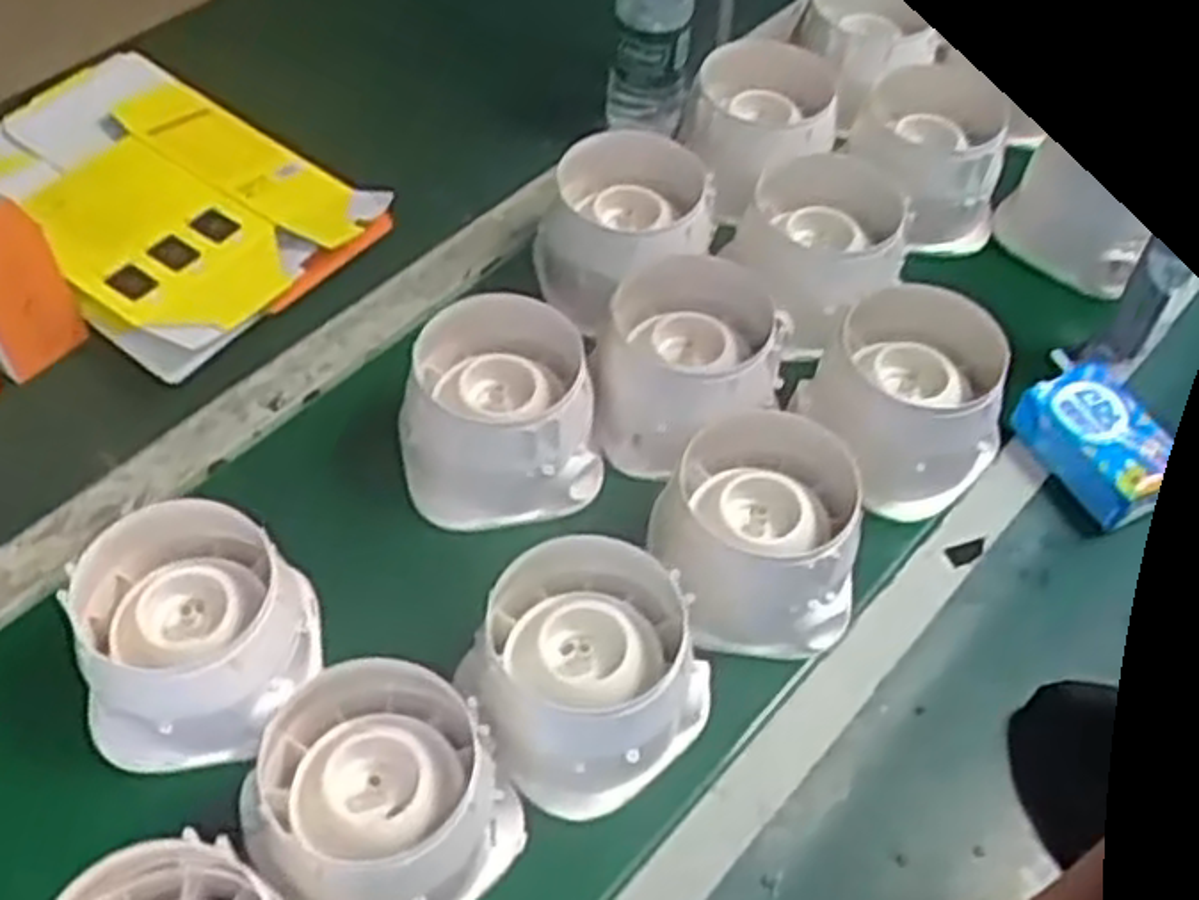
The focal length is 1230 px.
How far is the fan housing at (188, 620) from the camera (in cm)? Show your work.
Opposite edges: (185, 498), (185, 771)
Real span ≈ 16.3 cm
Apparent span = 771 - 498 = 273 px
Distance = focal length * real span / apparent span = 1230 * 16.3 / 273 = 73.4 cm
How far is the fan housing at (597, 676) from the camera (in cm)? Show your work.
Opposite edges: (521, 553), (651, 782)
Real span ≈ 15.6 cm
Apparent span = sqrt((651 - 521)^2 + (782 - 553)^2) = 263 px
Distance = focal length * real span / apparent span = 1230 * 15.6 / 263 = 73.0 cm
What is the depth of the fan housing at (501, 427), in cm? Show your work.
Opposite edges: (496, 292), (496, 529)
Real span ≈ 16.3 cm
Apparent span = 529 - 292 = 237 px
Distance = focal length * real span / apparent span = 1230 * 16.3 / 237 = 84.6 cm
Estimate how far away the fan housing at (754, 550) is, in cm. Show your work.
Opposite edges: (754, 410), (754, 657)
Real span ≈ 15.9 cm
Apparent span = 657 - 410 = 247 px
Distance = focal length * real span / apparent span = 1230 * 15.9 / 247 = 79.2 cm
